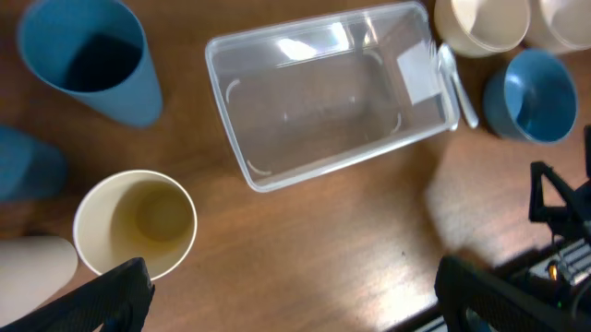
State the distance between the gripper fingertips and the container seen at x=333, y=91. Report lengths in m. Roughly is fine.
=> 0.42 m
